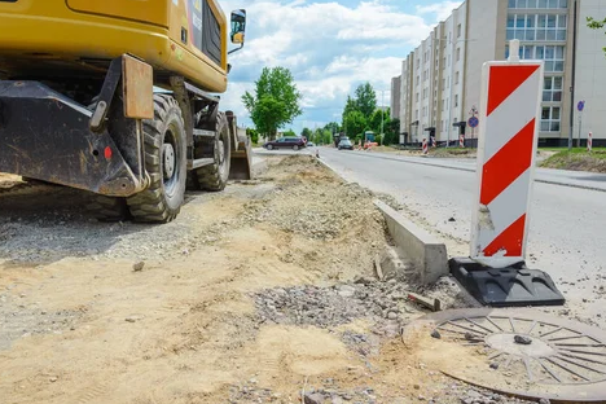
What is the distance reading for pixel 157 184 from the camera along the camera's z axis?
571 cm

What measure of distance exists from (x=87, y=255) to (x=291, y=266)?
71.1 inches

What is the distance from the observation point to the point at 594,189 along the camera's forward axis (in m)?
11.9

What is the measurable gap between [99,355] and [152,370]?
0.37 m

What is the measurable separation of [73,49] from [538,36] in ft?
175

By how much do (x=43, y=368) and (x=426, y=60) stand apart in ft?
255

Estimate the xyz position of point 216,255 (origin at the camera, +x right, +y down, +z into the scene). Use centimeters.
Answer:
(-80, 50, 502)

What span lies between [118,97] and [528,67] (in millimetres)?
3486

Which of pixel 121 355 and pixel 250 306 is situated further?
pixel 250 306

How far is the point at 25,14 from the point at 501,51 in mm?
50130

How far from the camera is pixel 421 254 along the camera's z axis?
435cm

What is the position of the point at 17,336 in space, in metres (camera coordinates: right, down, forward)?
(-1.63, 0.77, 3.09)

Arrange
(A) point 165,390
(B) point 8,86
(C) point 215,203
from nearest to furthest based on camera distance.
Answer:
(A) point 165,390
(B) point 8,86
(C) point 215,203

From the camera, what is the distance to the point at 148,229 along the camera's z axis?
5757mm

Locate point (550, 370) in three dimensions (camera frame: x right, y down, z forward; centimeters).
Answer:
(124, 84, 267)

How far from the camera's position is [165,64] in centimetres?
585

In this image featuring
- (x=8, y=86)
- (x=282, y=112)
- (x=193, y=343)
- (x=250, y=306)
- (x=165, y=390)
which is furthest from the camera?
(x=282, y=112)

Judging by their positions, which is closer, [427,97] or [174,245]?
[174,245]

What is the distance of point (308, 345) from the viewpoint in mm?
3028

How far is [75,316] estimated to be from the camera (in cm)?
341

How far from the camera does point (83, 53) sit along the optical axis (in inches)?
207

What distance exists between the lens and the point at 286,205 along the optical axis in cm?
798
